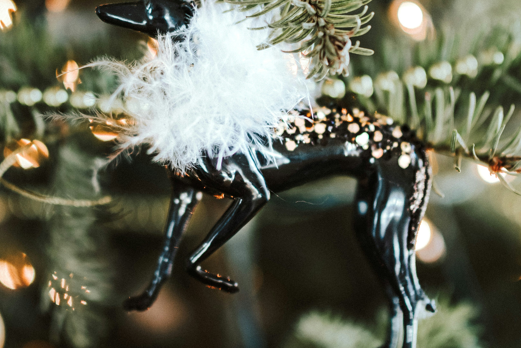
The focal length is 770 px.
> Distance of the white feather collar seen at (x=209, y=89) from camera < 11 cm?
No
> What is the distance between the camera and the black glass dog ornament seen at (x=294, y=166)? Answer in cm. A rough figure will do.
21
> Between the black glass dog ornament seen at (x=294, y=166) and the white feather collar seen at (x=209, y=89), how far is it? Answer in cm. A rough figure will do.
3
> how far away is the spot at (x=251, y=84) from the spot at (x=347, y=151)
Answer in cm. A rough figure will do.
4
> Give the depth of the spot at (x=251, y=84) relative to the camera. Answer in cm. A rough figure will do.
20
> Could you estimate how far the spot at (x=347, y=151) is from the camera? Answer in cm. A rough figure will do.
21
